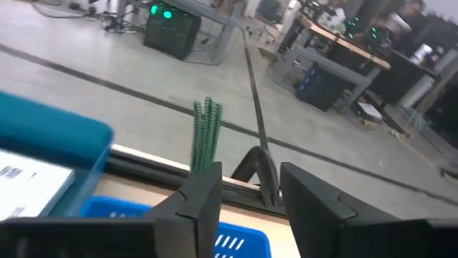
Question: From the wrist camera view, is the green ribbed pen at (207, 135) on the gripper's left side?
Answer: Yes.

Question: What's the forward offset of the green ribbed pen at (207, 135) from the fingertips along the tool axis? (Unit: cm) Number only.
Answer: 6.6

